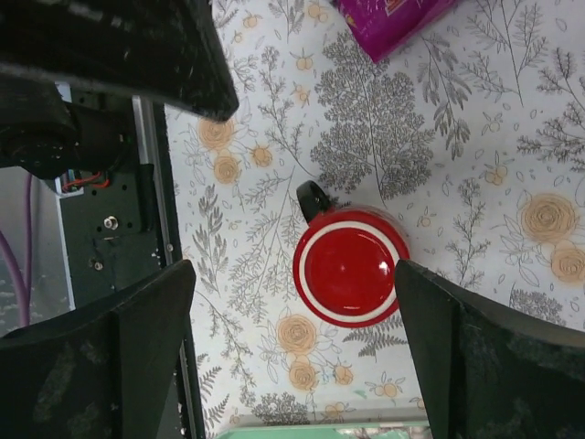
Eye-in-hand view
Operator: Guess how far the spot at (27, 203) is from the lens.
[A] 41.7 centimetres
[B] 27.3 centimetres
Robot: A
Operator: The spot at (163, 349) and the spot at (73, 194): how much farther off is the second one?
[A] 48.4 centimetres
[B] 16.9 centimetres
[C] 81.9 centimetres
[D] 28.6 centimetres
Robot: D
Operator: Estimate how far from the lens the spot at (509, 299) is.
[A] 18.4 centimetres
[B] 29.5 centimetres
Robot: B
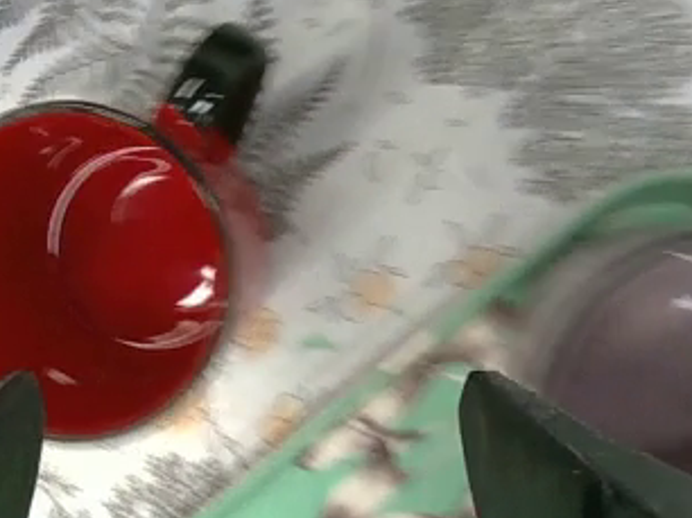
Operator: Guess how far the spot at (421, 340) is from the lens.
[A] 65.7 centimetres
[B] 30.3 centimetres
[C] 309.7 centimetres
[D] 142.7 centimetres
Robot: B
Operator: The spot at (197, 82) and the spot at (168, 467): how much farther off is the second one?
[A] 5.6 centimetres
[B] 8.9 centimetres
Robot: B
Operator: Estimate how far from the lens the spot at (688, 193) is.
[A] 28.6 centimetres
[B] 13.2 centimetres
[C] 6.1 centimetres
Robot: A
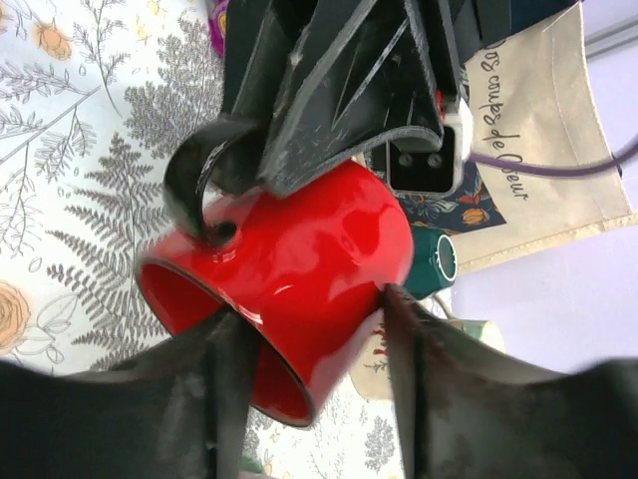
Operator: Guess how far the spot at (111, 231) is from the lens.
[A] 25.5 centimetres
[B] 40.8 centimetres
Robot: A
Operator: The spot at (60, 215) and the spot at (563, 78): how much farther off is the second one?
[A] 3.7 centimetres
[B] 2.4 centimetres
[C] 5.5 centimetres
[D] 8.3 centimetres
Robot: D
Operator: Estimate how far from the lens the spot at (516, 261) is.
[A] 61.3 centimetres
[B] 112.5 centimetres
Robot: A
